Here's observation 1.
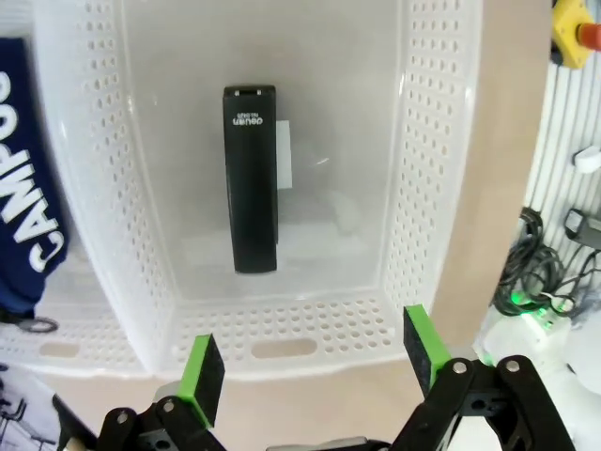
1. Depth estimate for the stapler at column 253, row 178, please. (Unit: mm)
194 mm
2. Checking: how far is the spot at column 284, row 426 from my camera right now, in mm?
438 mm
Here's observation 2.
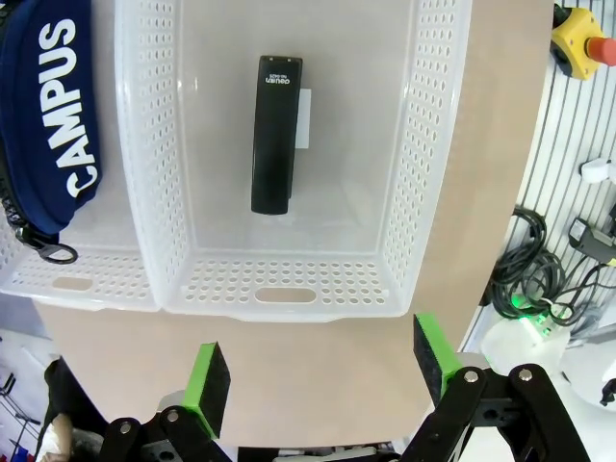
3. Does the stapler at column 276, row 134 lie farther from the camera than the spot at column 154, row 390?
no
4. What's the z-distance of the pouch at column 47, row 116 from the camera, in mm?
202 mm
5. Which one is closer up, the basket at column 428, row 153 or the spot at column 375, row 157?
the basket at column 428, row 153
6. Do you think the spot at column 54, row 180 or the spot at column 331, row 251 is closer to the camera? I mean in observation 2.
the spot at column 54, row 180
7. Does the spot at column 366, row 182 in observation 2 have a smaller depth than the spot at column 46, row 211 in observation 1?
no
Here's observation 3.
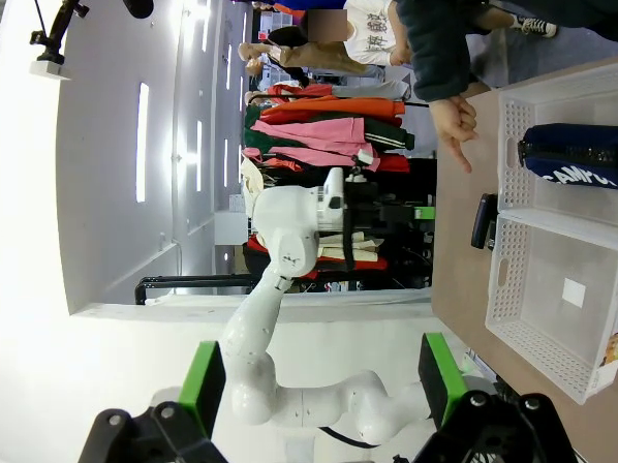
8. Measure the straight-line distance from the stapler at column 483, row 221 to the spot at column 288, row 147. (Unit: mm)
1337 mm
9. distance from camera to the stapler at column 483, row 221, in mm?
704 mm
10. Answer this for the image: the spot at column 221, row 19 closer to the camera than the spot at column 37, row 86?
no
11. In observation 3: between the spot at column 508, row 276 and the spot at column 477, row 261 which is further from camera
the spot at column 477, row 261
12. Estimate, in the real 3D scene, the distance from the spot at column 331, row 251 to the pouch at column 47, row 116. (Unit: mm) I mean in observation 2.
283 mm
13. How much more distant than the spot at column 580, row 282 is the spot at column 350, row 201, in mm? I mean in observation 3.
209 mm
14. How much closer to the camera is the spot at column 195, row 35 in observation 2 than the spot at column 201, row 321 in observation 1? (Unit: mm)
51 mm
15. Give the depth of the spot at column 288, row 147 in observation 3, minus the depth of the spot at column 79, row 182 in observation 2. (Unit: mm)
1652 mm
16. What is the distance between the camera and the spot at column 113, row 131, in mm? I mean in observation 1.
184 mm
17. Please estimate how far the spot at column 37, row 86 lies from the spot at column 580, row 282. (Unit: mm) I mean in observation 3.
2480 mm
